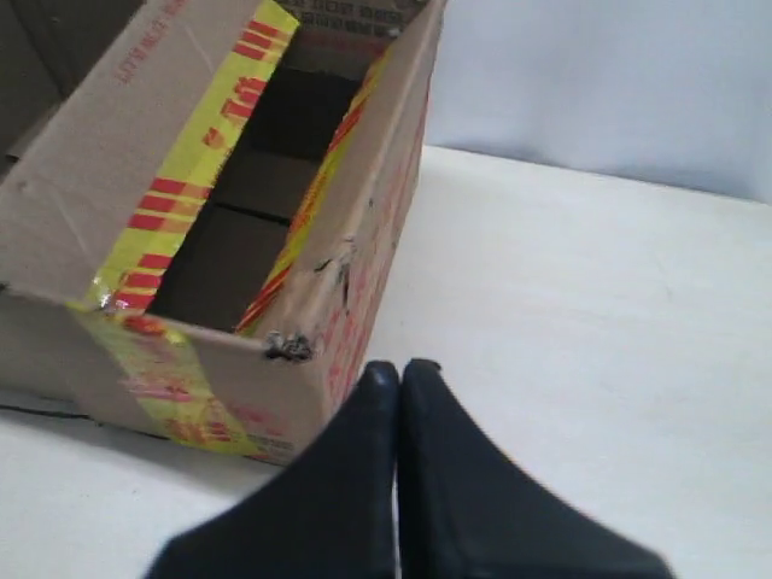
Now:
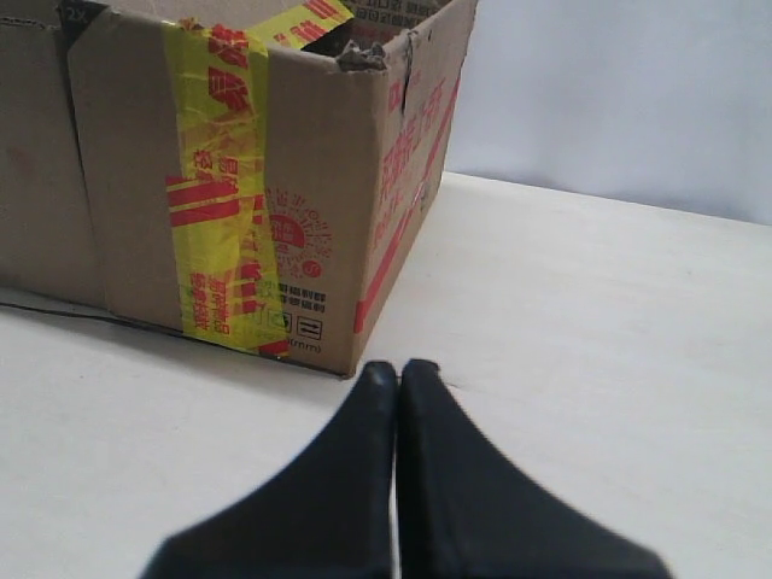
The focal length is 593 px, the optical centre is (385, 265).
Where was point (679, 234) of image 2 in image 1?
[672, 230]
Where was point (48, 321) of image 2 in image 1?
[46, 425]
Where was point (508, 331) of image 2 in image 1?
[477, 399]
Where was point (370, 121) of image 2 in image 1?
[305, 383]
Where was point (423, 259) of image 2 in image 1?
[400, 300]
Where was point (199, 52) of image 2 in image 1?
[116, 329]
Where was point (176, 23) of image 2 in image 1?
[84, 308]
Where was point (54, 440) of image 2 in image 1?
[74, 575]
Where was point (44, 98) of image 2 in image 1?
out of view
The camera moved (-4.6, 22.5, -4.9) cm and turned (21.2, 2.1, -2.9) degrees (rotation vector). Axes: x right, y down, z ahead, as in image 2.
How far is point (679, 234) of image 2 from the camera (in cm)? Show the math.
In image 1: (672, 230)
Lens distortion: small
Corrected for the turn = (672, 230) rotated by (-21.2, -2.1, 2.9) degrees = (655, 469)
Shift in y = 469 - 234 = 235 px
Pixels from centre = 469 - 265 = 204 px
Depth = (focal length * move down - pixels from centre * move ahead) / shift = (593 * 22.5 - 204 * (-4.9)) / 235 = (13342.5 - (-999.6)) / 235 = 14342.1 / 235 = 61.0 cm
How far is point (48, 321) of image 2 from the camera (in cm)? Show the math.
In image 1: (46, 425)
Lens distortion: small
Corrected for the turn = (46, 425) rotated by (-21.2, -2.1, 2.9) degrees = (-69, 685)
Shift in y = 685 - 321 = 364 px
Pixels from centre = 685 - 265 = 420 px
Depth = (focal length * move down - pixels from centre * move ahead) / shift = (593 * 22.5 - 420 * (-4.9)) / 364 = (13342.5 - (-2058)) / 364 = 15400.5 / 364 = 42.3 cm
